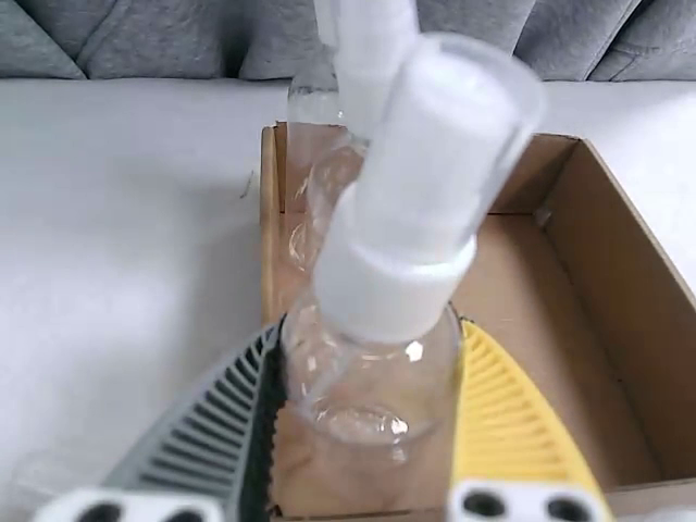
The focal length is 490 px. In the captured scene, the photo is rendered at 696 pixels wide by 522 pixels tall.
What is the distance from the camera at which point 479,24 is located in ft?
1.058

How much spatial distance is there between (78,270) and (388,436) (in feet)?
0.610

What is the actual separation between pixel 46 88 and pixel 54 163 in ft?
0.257

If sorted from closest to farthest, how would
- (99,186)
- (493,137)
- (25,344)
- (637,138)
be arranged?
1. (493,137)
2. (25,344)
3. (99,186)
4. (637,138)

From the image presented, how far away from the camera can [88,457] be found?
0.171 m

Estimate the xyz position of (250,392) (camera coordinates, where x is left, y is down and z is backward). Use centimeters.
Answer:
(2.0, 2.7, -10.3)

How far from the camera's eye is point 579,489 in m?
0.075

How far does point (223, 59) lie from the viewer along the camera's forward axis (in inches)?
12.43

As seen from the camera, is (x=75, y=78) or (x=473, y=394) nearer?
(x=473, y=394)

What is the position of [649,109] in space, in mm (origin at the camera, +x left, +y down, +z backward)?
(-246, -125, -402)

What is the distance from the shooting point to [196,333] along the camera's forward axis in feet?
0.700

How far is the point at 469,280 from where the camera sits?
245 mm

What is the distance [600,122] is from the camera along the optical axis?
0.382 meters

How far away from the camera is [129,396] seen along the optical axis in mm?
190

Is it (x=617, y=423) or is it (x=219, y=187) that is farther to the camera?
(x=219, y=187)

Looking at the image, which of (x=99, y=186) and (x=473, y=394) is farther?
(x=99, y=186)

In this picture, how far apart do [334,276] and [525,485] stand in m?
0.047

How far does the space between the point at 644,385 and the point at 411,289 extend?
0.164 meters

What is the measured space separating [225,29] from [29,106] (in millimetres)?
134

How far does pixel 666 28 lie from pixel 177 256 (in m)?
0.352

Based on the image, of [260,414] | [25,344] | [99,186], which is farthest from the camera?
[99,186]

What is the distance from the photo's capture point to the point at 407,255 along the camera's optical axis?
8.4 centimetres

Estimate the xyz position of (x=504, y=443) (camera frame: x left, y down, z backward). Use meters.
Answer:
(-0.028, 0.032, -0.087)
